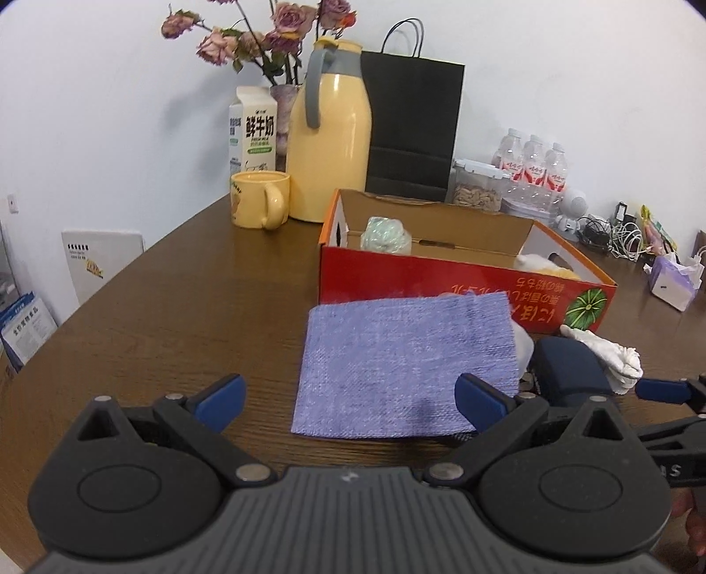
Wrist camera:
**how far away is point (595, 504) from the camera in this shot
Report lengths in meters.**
0.039 meters

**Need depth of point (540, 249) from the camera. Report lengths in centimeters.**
45.0 centimeters

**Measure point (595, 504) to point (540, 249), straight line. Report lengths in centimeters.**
49.3 centimeters

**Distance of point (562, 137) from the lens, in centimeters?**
63.9 centimeters

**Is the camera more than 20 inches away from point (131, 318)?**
no

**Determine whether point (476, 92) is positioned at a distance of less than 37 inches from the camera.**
yes

